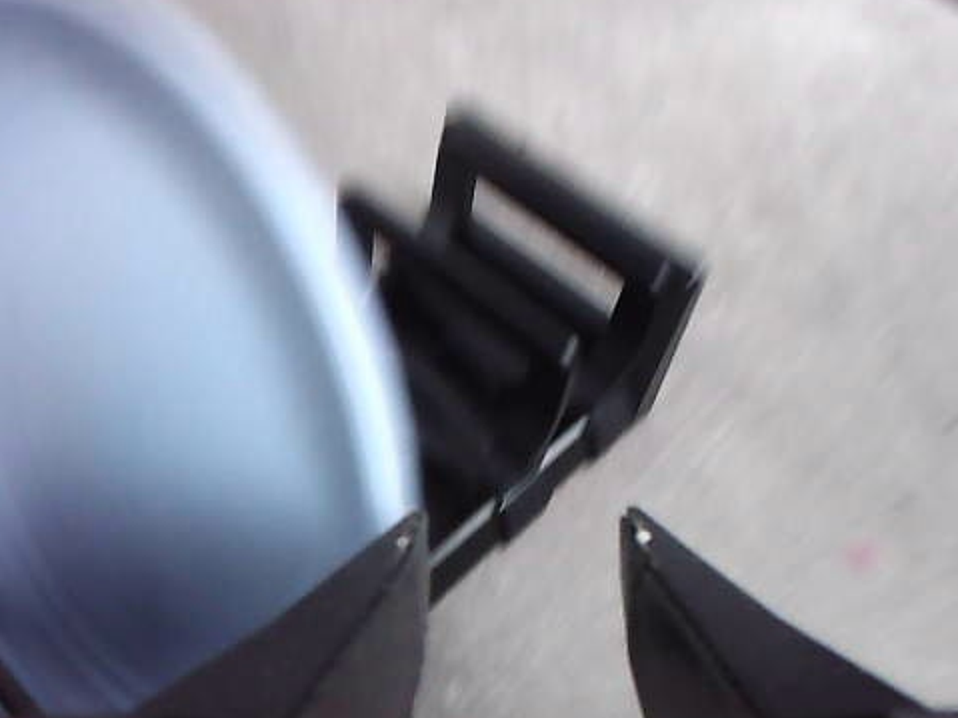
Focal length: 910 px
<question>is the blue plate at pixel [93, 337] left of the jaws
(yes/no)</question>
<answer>Yes</answer>
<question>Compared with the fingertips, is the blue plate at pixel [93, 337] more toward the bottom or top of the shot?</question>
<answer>The blue plate at pixel [93, 337] is closer to the top edge than the fingertips.</answer>
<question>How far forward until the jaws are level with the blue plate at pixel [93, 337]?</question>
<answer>About 96 mm, forward only.</answer>
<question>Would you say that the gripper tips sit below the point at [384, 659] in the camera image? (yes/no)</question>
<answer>No.</answer>
